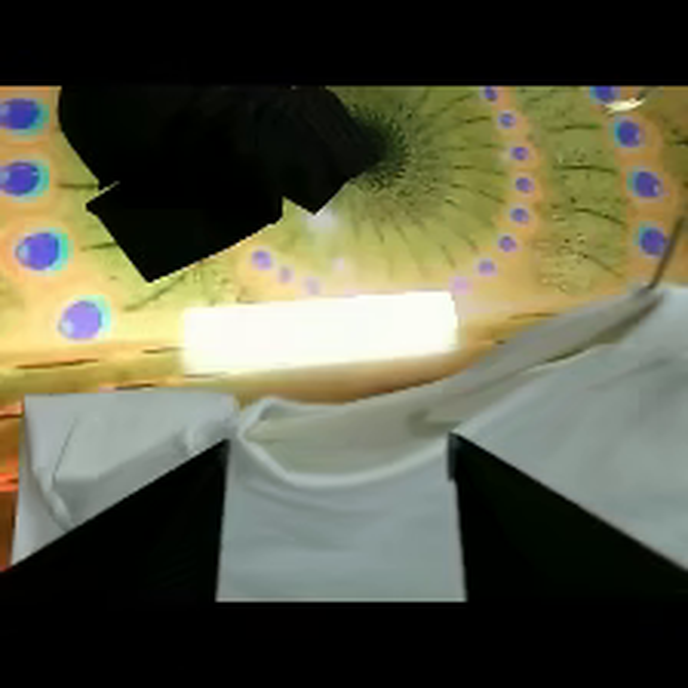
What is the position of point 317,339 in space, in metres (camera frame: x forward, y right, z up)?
(0.674, -0.003, 0.014)

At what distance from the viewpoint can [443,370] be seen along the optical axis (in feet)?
2.27

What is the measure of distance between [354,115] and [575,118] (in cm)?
26.6

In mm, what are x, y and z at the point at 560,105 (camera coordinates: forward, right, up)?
(841, 273, 284)

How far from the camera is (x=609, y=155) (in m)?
0.83

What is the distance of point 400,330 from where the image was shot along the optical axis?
0.70 metres

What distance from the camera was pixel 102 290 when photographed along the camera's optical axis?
0.65 metres

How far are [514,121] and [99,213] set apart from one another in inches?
18.14

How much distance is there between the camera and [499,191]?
781 millimetres

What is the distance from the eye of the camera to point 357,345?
2.235ft

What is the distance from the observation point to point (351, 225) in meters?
0.73

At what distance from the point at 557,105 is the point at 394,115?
0.20 meters

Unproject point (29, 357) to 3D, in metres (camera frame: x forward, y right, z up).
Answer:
(0.610, -0.241, -0.002)

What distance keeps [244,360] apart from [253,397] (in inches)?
1.37

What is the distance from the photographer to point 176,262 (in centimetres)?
66.9

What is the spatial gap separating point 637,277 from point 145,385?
0.52 metres

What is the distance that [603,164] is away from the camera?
2.718 feet

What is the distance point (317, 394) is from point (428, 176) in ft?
0.90
